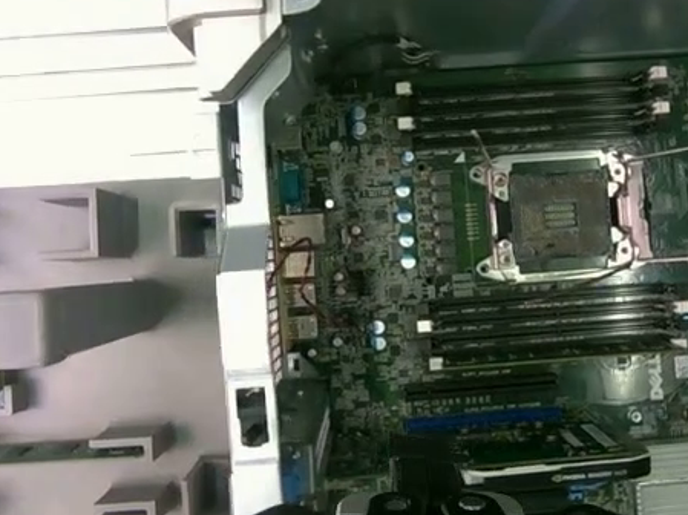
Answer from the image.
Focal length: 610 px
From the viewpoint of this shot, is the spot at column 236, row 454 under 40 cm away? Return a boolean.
True
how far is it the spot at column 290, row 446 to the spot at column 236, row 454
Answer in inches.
2 in
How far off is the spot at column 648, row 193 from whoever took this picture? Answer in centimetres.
35 cm
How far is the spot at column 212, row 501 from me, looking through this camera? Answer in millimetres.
364 mm
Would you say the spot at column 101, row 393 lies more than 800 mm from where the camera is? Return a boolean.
False
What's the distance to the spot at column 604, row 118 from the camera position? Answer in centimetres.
35 cm
